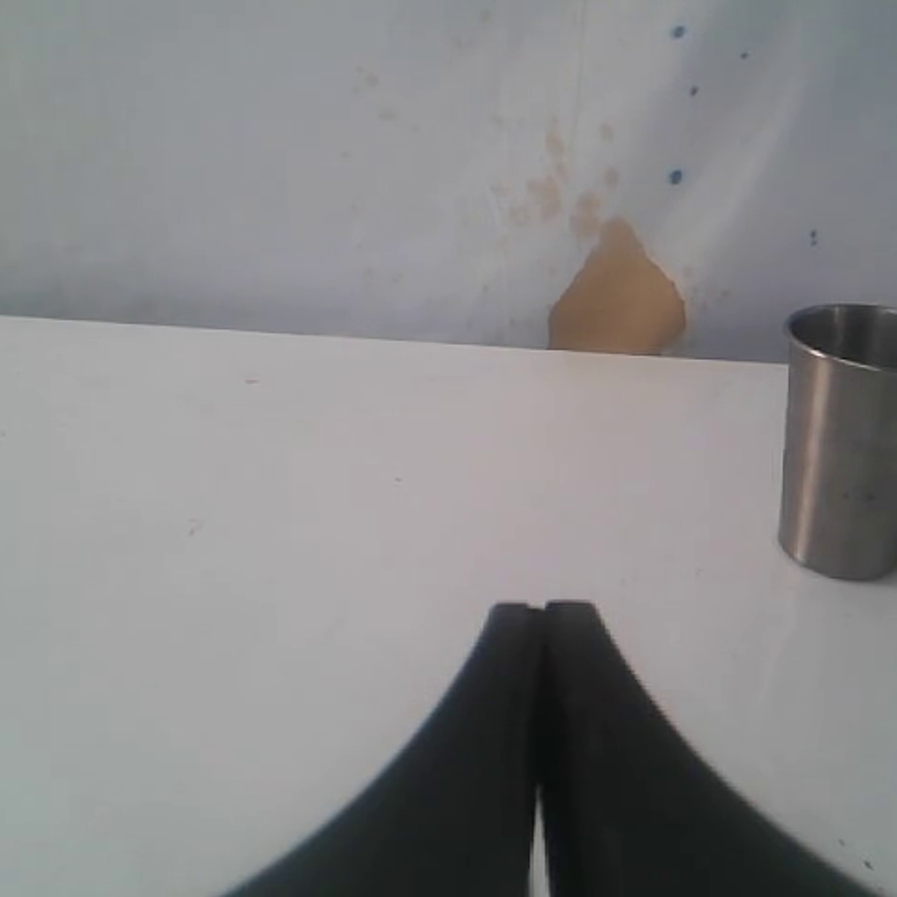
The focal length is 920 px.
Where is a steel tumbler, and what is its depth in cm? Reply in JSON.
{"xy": [871, 441], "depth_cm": 43.7}
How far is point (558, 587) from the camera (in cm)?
46.6
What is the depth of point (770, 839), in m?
0.068
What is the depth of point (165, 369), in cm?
70.6
